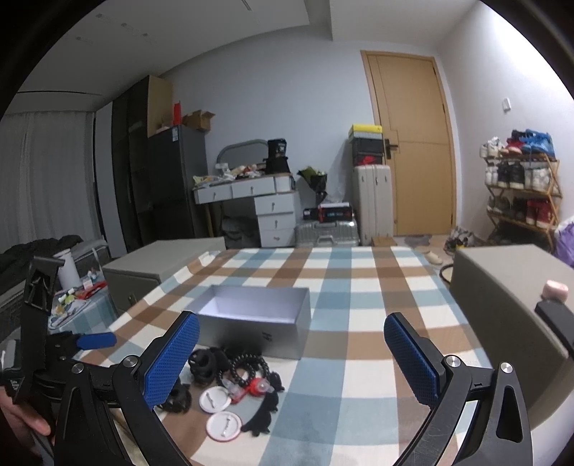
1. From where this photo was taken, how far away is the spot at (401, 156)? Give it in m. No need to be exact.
I'd estimate 1.95 metres.
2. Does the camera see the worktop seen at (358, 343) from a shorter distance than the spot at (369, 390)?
No
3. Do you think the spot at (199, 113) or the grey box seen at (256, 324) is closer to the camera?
The grey box seen at (256, 324) is nearer.
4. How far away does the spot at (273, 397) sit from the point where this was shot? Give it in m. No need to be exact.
About 0.21 metres.
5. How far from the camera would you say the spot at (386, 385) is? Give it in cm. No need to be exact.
Depth: 21 centimetres.
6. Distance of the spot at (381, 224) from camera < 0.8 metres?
No
